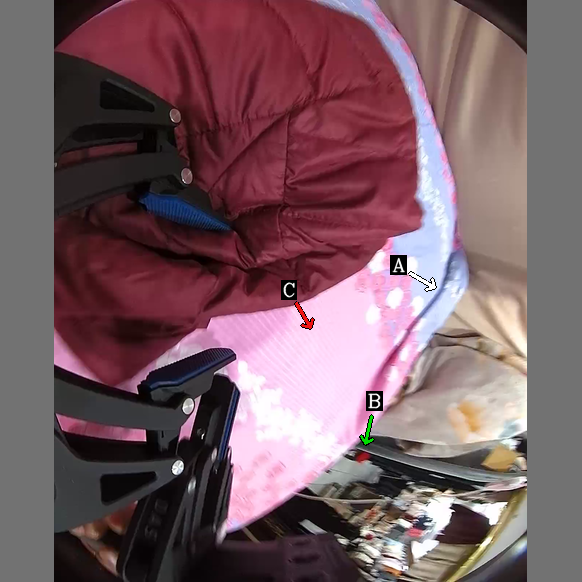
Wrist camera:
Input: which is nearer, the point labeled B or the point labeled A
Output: point labeled A
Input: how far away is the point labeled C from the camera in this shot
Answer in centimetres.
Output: 24.4
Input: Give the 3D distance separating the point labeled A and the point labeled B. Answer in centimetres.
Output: 58.7
